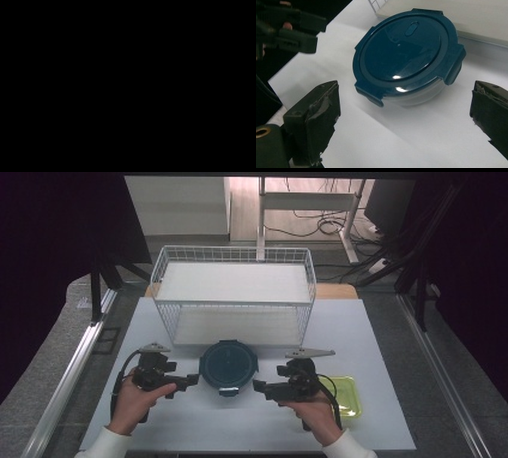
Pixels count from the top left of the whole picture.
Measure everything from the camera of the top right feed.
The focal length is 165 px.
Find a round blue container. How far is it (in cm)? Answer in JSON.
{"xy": [406, 61], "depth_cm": 20.2}
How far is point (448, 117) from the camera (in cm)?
21.6
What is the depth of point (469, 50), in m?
0.26
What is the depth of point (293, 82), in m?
0.39
